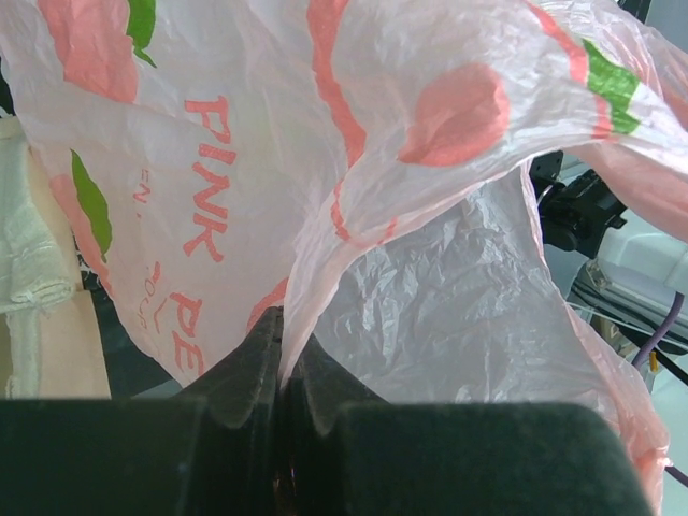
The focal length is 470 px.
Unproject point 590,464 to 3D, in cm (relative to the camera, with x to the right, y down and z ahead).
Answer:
(1.6, 1.4, 3.2)

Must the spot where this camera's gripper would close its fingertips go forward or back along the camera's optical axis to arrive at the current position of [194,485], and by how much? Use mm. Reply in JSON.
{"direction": "back", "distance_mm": 115}

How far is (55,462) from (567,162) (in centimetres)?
73.4

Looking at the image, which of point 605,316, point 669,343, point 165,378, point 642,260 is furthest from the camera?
point 605,316

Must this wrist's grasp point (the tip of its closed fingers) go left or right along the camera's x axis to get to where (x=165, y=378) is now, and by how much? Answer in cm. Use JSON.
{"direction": "left", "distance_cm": 15.5}

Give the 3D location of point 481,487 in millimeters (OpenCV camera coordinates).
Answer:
(9, 15, 30)

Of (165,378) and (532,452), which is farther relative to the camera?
(165,378)

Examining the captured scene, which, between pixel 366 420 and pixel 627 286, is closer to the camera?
pixel 366 420

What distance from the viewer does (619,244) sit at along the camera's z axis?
0.487 m

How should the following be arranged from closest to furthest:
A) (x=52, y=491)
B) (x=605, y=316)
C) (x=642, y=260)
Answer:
1. (x=52, y=491)
2. (x=642, y=260)
3. (x=605, y=316)

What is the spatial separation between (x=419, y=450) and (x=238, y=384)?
0.058m

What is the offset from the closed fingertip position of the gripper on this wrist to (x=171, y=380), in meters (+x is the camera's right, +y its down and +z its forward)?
(-0.150, 0.101, 0.291)

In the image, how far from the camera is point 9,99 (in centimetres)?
27.0

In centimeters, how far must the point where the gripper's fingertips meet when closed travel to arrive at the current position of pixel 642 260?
44.9

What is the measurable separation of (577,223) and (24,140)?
0.498 m

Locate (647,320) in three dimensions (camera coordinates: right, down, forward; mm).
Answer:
(490, 103, 808)

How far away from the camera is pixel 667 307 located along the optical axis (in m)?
0.787

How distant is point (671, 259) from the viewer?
0.457m

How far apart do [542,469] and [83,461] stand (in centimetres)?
3.0

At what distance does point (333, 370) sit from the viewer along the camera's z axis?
93 millimetres

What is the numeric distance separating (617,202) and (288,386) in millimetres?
500

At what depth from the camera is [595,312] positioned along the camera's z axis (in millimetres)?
865

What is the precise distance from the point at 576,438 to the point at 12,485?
3.8cm

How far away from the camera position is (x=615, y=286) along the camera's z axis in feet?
2.743

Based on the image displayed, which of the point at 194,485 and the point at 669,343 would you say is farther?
the point at 669,343

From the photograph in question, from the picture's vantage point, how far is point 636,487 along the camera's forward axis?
0.033m

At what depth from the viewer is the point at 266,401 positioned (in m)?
0.077
